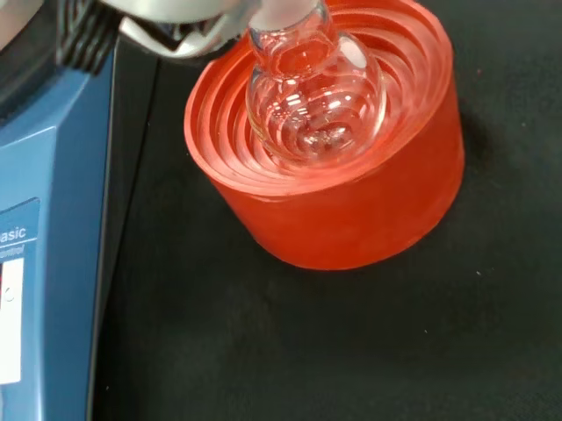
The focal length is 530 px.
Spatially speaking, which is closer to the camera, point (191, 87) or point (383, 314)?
point (383, 314)

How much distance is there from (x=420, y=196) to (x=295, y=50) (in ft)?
0.202

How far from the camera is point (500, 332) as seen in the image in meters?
0.163

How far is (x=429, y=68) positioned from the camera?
17.4 cm

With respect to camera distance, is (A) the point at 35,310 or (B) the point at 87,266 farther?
(B) the point at 87,266

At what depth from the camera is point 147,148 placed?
26.8 centimetres

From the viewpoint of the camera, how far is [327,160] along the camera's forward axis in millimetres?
191

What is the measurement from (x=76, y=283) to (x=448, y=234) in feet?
0.423

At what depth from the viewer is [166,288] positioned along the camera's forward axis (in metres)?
0.215

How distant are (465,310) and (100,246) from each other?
0.429ft

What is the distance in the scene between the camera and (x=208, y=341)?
19.5cm

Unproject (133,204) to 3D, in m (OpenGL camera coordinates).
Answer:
(-0.070, 0.003, -0.249)

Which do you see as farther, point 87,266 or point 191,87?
point 191,87

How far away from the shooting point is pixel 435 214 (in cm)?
18.7

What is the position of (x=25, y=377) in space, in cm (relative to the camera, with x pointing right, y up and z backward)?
(-7.7, -5.0, -16.3)

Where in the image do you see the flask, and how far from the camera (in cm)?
(312, 97), 18.2 cm

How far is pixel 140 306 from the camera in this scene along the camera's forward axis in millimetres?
214

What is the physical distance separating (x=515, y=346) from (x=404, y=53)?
10.2 cm
